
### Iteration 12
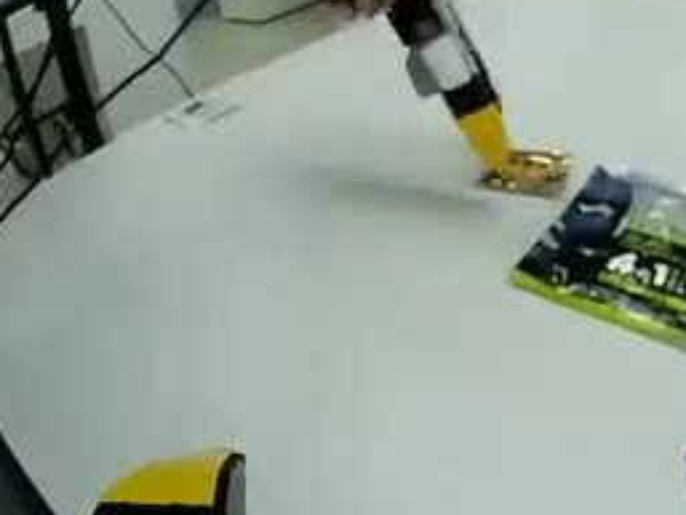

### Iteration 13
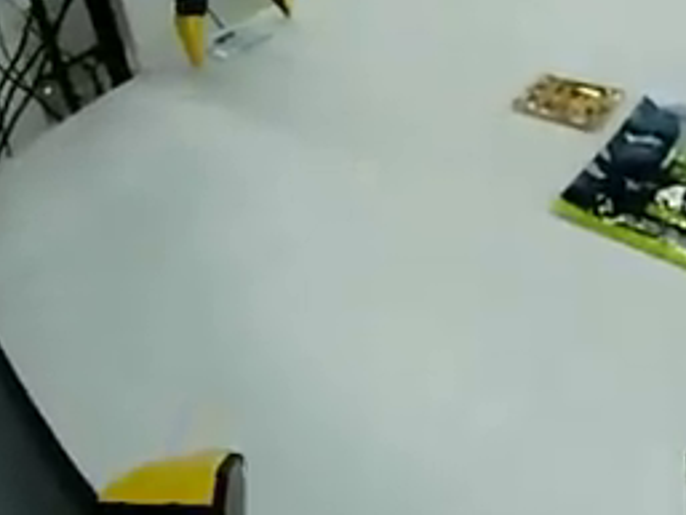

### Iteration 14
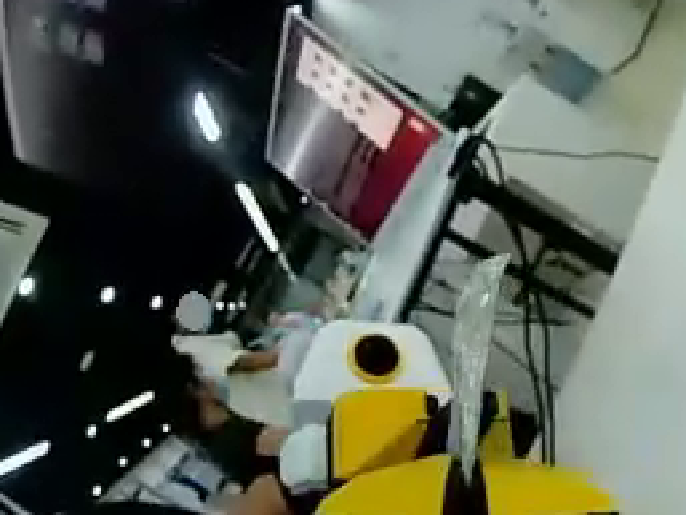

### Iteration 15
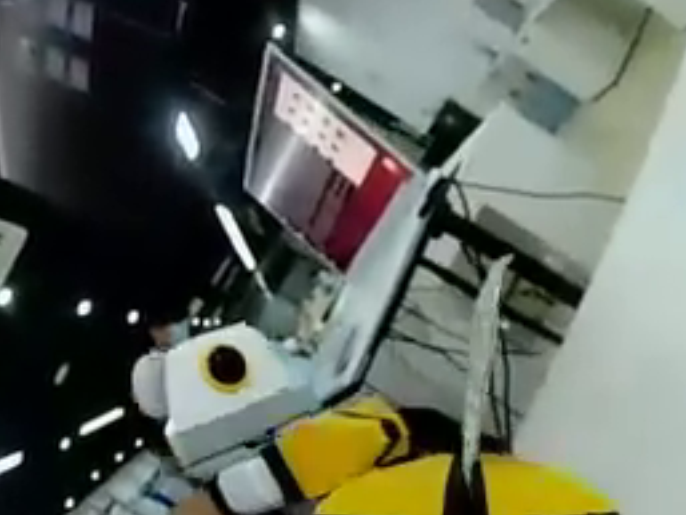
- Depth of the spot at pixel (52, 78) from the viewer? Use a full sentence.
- The picture puts the spot at pixel (52, 78) at a depth of 70.4 centimetres.
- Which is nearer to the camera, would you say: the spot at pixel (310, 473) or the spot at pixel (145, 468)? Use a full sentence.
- Depth-wise, of the spot at pixel (310, 473) and the spot at pixel (145, 468), the nearer is the spot at pixel (310, 473).
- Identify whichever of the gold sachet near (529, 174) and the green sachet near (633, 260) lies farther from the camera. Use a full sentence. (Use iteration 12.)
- Comparing the green sachet near (633, 260) and the gold sachet near (529, 174), the more distant object is the gold sachet.
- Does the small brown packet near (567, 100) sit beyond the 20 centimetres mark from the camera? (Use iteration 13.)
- yes
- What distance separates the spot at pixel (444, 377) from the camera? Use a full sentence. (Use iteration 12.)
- As far as I can tell, the spot at pixel (444, 377) is 25.7 centimetres from the camera.
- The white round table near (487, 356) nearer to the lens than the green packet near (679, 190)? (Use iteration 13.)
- yes
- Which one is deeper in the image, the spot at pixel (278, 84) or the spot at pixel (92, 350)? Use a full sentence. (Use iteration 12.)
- Of the spot at pixel (92, 350) and the spot at pixel (278, 84), the one with the larger depth is the spot at pixel (278, 84).
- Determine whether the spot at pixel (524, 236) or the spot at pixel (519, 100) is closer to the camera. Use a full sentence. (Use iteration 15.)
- Checking the spot at pixel (524, 236) against the spot at pixel (519, 100), the one with less depth is the spot at pixel (524, 236).
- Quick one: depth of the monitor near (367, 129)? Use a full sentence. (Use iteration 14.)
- From the lens, the monitor near (367, 129) is about 65.5 centimetres away.
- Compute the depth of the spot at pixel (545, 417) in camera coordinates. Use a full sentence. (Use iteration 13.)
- The distance between the lens and the spot at pixel (545, 417) is 19.9 centimetres.
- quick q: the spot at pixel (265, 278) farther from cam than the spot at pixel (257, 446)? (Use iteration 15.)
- yes
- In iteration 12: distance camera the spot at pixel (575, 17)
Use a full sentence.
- The spot at pixel (575, 17) appears at a camera distance of 71.3 centimetres.
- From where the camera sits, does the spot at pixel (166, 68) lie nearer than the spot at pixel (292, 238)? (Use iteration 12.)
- no
